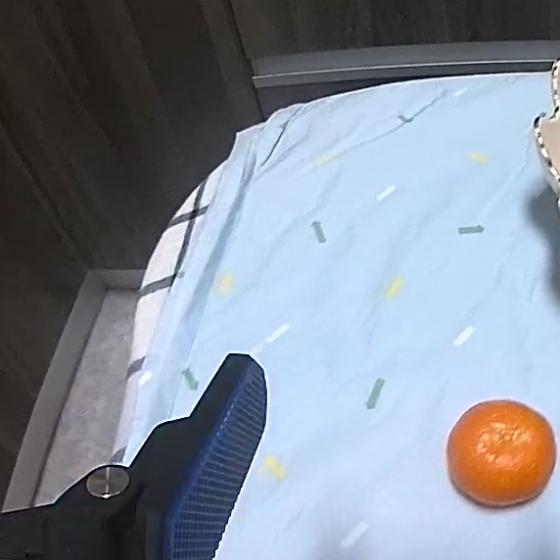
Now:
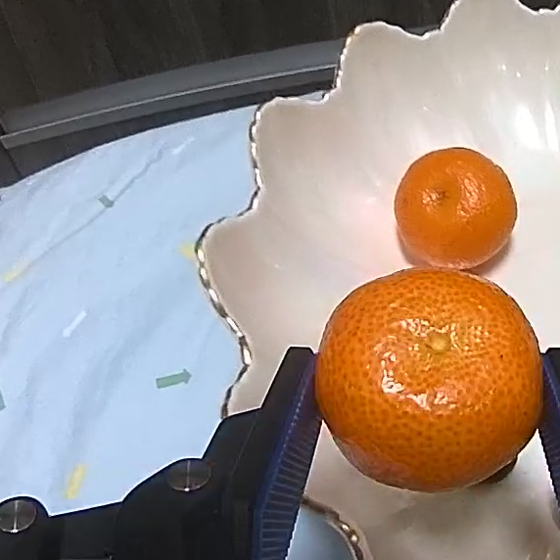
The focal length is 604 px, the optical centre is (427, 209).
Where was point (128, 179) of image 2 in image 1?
[420, 107]
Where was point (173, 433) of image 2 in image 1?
[472, 262]
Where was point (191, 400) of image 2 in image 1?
[485, 243]
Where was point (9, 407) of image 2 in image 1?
[329, 241]
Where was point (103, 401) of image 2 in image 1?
[415, 240]
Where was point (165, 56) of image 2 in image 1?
[415, 33]
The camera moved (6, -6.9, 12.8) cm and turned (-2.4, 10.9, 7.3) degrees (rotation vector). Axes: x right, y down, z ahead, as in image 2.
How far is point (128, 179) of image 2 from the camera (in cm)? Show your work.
In image 1: (420, 107)
Lens distortion: too large to triangulate
Estimated depth ≈ 28.9 cm
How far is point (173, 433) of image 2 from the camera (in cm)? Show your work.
In image 1: (472, 262)
Lens distortion: too large to triangulate
Estimated depth ≈ 20.2 cm
